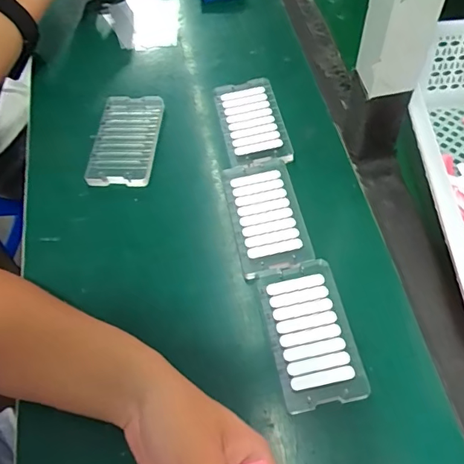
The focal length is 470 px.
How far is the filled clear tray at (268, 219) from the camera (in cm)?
46.4
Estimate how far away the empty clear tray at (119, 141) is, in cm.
52.9
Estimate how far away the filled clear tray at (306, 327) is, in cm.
40.2
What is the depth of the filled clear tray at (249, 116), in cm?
52.5
